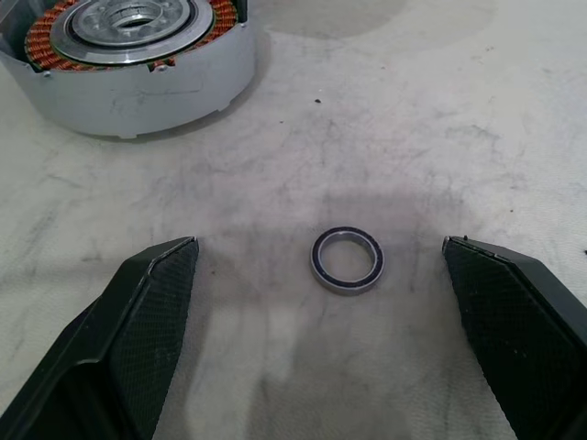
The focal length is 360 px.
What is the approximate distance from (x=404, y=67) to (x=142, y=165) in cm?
11.5

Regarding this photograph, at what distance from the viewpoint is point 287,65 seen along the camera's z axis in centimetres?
15.6

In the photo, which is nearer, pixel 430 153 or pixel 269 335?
pixel 269 335

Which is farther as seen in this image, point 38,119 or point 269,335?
point 38,119

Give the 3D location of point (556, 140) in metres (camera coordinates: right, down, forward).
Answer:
(0.096, -0.029, 0.130)

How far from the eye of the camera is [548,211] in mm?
113

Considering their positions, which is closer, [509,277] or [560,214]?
[509,277]

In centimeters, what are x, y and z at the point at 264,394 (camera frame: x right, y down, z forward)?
(-0.6, 4.1, 8.4)

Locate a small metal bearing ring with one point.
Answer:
(348,261)

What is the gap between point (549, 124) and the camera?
13.5 centimetres

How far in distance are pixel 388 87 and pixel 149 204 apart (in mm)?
103

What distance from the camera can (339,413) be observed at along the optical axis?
0.082 m

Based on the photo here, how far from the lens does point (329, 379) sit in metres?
0.086

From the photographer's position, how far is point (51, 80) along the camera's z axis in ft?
0.371

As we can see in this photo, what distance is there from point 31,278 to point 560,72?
0.211m

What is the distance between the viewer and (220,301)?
0.097 m

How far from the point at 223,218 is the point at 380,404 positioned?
0.216ft

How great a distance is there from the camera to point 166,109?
123 millimetres
